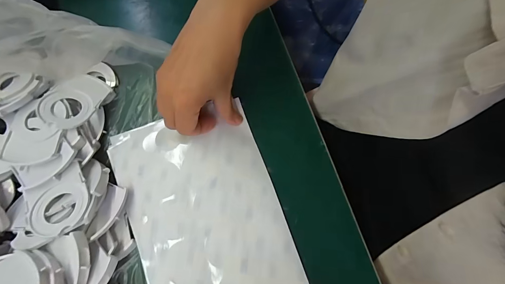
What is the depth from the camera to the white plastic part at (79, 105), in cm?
30.4
